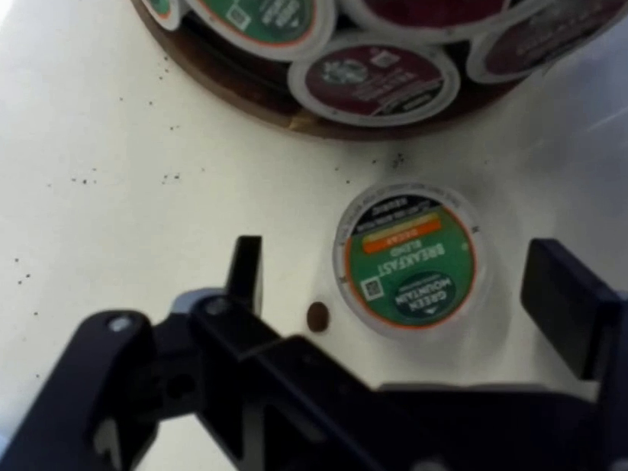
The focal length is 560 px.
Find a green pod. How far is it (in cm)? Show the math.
Location: (410, 263)
Endpoints: (404, 183), (408, 331)
Apparent span = √((408 - 404)² + (331 - 183)²) = 148 px
Actual span ≈ 4.4 cm
Depth = focal length · actual span / apparent span = 560 · 4.4 / 148 = 16.6 cm
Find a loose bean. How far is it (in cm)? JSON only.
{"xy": [317, 317], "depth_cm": 20.3}
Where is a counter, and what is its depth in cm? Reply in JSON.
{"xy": [141, 218], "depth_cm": 20.4}
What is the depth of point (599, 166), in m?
0.228
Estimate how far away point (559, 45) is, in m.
0.156
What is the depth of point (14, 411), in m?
0.187
